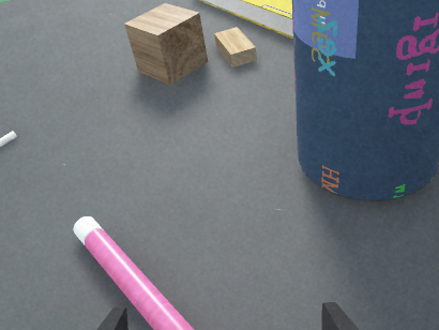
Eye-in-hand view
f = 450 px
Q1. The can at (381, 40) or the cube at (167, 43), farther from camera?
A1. cube

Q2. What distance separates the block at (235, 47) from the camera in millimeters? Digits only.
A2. 314

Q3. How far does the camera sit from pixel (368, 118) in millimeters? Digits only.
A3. 172

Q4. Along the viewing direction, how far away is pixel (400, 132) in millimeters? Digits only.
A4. 175

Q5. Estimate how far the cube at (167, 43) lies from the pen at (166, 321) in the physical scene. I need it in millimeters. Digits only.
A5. 188

